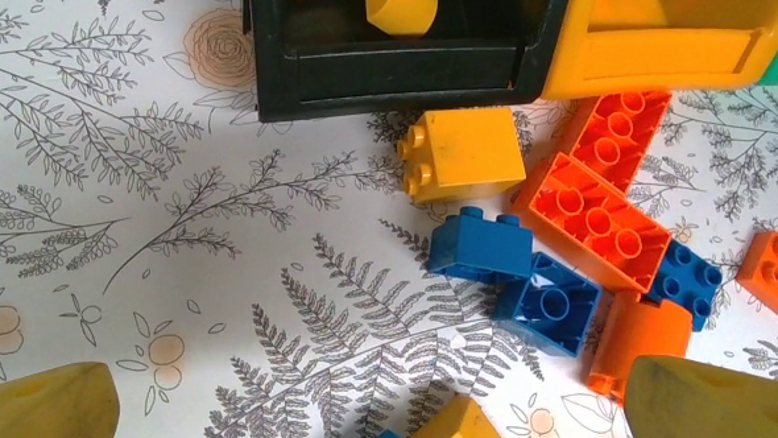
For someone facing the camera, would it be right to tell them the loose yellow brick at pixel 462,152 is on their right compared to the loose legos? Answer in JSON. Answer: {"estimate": "yes"}
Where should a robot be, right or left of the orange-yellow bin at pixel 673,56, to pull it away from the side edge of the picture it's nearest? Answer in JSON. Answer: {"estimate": "left"}
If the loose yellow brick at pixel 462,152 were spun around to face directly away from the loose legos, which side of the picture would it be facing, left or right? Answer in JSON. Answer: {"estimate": "left"}
